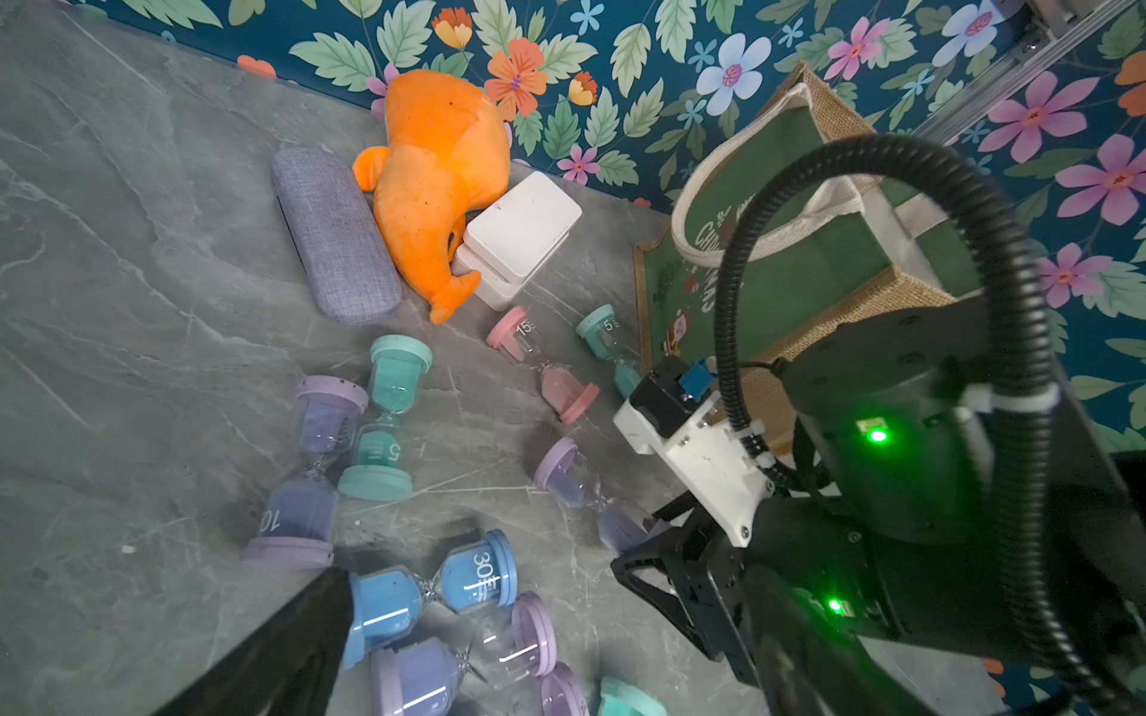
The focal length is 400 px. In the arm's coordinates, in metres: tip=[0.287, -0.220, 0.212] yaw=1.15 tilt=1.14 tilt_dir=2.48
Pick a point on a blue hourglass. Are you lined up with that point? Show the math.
Blue hourglass: at (434, 589)
Where the gripper would land if lowered vertically: (409, 627)
Error right in the picture ~ 0.012 m
Error up in the picture ~ 0.019 m
Picture right, in the arm's axes = (cos(yaw), sin(yaw)) = (cos(1.15), sin(1.15)) = (0.408, 0.913)
Picture up, in the arm's axes = (-sin(yaw), cos(yaw)) = (-0.913, 0.408)
Move = error right * picture right + error up * picture up = 0.012 * (0.408, 0.913) + 0.019 * (-0.913, 0.408) = (-0.012, 0.019) m
Target = tip + move = (0.287, -0.220) + (-0.012, 0.019) = (0.275, -0.201) m
Length of the move = sqrt((-0.012)**2 + 0.019**2) = 0.022 m
Lined up (within 0.02 m)? 0.022 >= 0.02, so no
